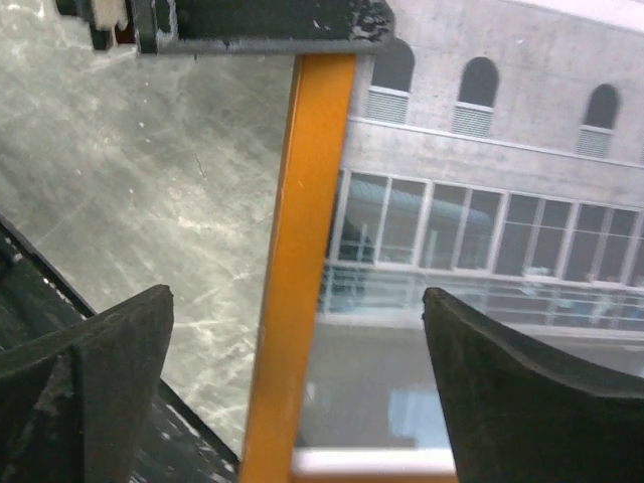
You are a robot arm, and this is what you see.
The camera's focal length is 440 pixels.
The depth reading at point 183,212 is 29.1 cm.
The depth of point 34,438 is 7.5 cm.
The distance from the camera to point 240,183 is 28.6 cm.
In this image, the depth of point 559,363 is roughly 8.2 cm.
